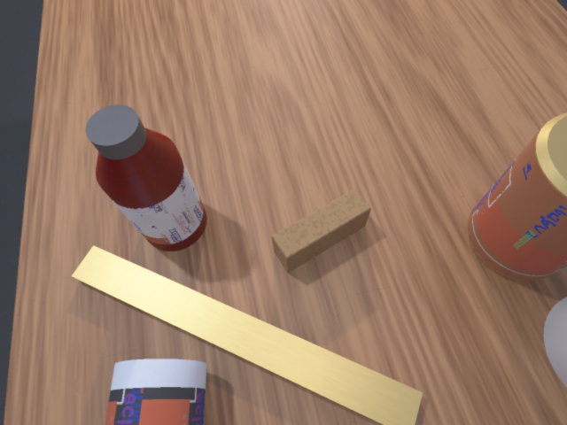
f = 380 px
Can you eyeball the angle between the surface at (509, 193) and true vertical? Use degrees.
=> 0
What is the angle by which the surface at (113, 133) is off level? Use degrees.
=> 0
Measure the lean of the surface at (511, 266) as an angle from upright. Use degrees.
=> 0
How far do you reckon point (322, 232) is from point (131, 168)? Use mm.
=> 137
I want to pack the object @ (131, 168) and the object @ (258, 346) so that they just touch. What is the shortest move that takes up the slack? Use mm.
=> 20
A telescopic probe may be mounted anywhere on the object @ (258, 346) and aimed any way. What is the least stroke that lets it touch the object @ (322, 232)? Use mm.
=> 43
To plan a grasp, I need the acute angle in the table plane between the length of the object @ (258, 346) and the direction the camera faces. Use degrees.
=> 62
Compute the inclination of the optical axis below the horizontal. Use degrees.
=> 62
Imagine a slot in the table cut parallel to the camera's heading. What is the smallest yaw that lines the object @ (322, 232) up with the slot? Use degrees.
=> 62
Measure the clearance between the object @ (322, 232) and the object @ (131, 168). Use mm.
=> 62
